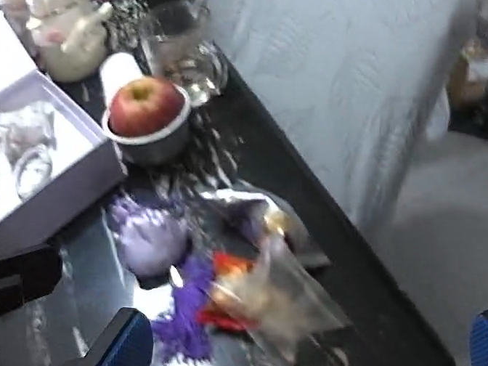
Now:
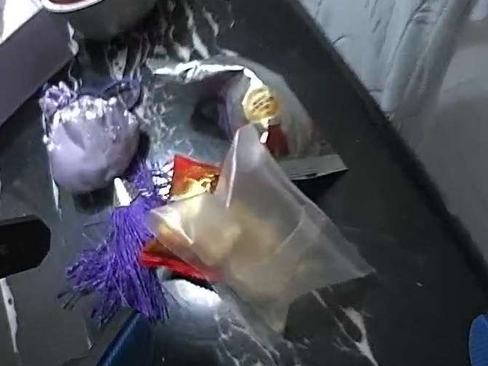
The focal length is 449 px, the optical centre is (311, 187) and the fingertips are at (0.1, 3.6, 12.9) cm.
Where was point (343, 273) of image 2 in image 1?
[331, 324]
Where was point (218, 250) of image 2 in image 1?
[255, 309]
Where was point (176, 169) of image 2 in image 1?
[216, 261]
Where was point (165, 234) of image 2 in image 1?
[220, 298]
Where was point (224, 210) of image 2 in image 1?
[259, 283]
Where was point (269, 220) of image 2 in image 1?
[285, 290]
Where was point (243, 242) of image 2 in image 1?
[270, 304]
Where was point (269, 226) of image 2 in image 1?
[285, 293]
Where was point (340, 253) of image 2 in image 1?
[330, 312]
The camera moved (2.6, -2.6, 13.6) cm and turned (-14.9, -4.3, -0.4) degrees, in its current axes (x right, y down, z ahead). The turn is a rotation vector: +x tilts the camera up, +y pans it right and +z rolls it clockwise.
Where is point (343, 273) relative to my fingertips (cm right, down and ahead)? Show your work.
Same point in image 1: (331, 324)
Lens distortion: too large to triangulate
Estimated depth ≈ 21.0 cm
Right of the camera = (x − centre x) × depth / focal length = (343 − 311) × 21.0 / 449 = 1.5 cm
Down from the camera = (y − centre y) × depth / focal length = (273 − 187) × 21.0 / 449 = 4.0 cm
From the fingertips = (right, down, depth) − fingertips = (1.5, 4.0, 21.0) − (0.1, 3.6, 12.9) = (1.4, 0.4, 8.1) cm
Between the fingers? no
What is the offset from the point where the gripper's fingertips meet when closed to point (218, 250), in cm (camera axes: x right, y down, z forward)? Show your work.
Same point in image 1: (255, 309)
Lens distortion: small
With the camera's turn undone = (255, 309) rotated by (14.9, 4.3, 0.4) degrees = (290, 189)
Shift in x = 290 − 218 = 72 px
Pixels from centre = 290 − 311 = -21 px
Depth = (focal length × move right − pixels from centre × move ahead) / shift = (449 × 2.6 − (-21) × 13.6) / 72 = (1167.4 − (-285.6)) / 72 = 1453 / 72 = 20.2 cm
Right of the camera = (x − centre x) × depth / focal length = (218 − 311) × 20.2 / 449 = -4.2 cm
Down from the camera = (y − centre y) × depth / focal length = (250 − 187) × 20.2 / 449 = 2.8 cm
From the fingertips = (right, down, depth) − fingertips = (-4.2, 2.8, 20.2) − (0.1, 3.6, 12.9) = (-4.3, -0.8, 7.3) cm
Between the fingers? no
